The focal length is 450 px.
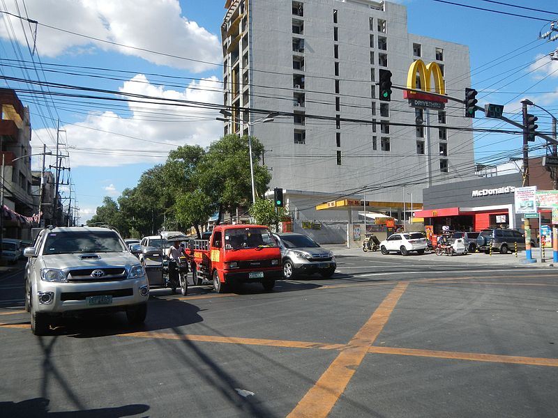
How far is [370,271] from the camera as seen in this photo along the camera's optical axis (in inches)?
782

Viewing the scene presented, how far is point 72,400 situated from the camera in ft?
15.3

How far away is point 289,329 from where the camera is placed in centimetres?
789

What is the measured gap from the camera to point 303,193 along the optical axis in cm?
5328

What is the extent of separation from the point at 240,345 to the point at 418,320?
3.48 metres

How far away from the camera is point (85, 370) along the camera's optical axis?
223 inches

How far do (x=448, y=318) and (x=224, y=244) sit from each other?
6.94m

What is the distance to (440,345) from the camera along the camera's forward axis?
6523 mm

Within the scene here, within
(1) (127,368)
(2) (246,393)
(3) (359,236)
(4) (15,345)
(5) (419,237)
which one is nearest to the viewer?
(2) (246,393)

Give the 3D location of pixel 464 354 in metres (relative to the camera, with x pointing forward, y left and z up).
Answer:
(6.07, -2.49, -1.95)

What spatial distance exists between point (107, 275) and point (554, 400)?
6.54 m

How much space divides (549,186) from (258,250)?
3493cm

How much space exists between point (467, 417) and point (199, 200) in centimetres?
3648

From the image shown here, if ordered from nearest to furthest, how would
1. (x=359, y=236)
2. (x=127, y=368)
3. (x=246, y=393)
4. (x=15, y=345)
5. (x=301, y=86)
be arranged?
1. (x=246, y=393)
2. (x=127, y=368)
3. (x=15, y=345)
4. (x=359, y=236)
5. (x=301, y=86)

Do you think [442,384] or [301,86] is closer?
[442,384]

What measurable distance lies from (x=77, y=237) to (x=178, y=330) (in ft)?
9.76

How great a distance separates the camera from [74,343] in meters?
7.15

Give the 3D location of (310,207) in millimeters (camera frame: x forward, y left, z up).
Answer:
(54969, -3759, 127)

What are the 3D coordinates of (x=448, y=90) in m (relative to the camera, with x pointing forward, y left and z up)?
(71.88, -26.78, 18.72)

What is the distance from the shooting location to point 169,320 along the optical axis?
29.3ft

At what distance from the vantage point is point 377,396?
4.60m

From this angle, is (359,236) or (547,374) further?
(359,236)

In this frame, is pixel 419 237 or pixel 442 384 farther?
pixel 419 237
